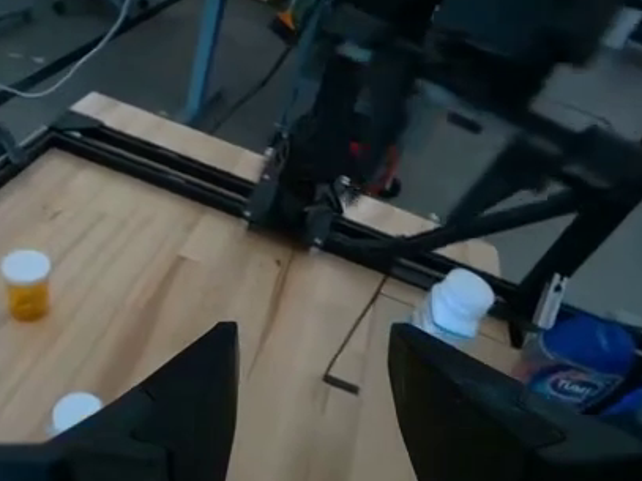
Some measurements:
**Question:** Guess how far the blue bottle @ <586, 366> is from the lens. (in meters) Tell me briefly.
**Answer:** 0.408 m.

**Question:** How far away from the viewer does the small white bottle @ <458, 303> sit? (in meters) Tell me briefly.
**Answer:** Close to 0.409 m.

**Question:** Tell me: pixel <134, 63> or pixel <511, 253>, which is nearer the camera? Tell me briefly.
**Answer:** It's pixel <511, 253>.

**Question:** Let me know the depth of pixel <134, 43>. (in meters) Tell me briefly.
**Answer:** It's 3.257 m away.

**Question:** What's the length of the vector from the blue bottle @ <586, 366> to the small white bottle @ <458, 303>? (in meters) Tell me briefly.
**Answer:** My estimate is 0.108 m.

